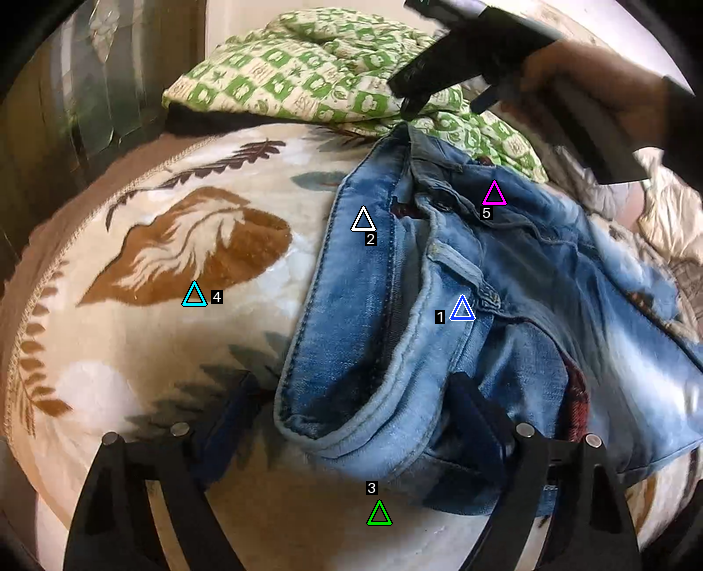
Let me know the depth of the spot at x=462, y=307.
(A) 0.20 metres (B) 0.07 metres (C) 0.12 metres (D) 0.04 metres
(C) 0.12 metres
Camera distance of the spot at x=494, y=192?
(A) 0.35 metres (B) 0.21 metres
(B) 0.21 metres
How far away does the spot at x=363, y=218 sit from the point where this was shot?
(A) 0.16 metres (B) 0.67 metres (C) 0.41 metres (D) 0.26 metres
(A) 0.16 metres
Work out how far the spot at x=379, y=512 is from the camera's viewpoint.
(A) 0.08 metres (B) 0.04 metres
(A) 0.08 metres
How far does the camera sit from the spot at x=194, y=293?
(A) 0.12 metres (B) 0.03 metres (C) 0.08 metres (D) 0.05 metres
(A) 0.12 metres
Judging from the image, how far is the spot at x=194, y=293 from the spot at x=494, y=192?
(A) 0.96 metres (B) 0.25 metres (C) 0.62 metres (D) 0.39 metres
(B) 0.25 metres
